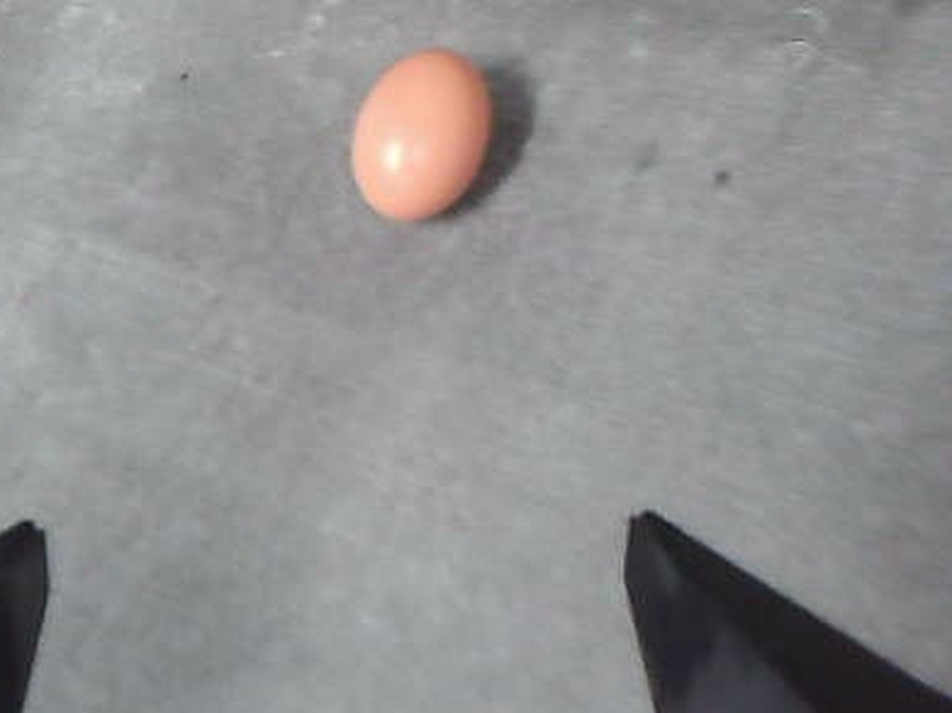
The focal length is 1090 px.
Input: remaining fingertip advance to the egg at (x=422, y=127)?
Output: About 0.235 m.
Input: The egg at (x=422, y=127), left of the hand or right of it?
Output: Right.
